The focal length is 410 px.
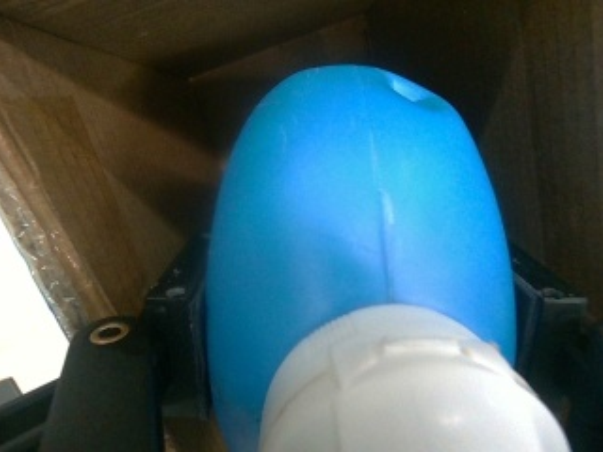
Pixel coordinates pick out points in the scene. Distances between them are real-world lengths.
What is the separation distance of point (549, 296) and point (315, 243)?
0.046m

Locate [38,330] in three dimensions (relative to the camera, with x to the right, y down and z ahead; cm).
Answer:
(-16.0, 6.4, 24.9)

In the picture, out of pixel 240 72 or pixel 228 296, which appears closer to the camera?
pixel 228 296

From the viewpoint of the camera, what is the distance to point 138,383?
0.061 metres

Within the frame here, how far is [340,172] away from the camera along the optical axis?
70 millimetres

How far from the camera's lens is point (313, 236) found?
69mm

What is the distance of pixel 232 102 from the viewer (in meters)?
0.209

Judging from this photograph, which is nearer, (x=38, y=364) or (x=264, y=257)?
(x=264, y=257)

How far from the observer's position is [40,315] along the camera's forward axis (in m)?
0.246

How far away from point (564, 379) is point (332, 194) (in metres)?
0.058

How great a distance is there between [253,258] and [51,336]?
23.7 centimetres

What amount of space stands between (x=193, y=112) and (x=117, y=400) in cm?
16.5

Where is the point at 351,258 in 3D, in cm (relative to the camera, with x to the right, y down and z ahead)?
(0.8, 0.5, 6.8)

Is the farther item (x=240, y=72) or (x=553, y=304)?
(x=240, y=72)

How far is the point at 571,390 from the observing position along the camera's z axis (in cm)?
7.5

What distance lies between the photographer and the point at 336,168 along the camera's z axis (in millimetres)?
71

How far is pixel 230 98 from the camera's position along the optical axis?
20.8 centimetres

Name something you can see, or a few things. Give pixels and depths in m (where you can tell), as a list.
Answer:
- blue bottle (358,245): 0.068 m
- white cap (411,387)
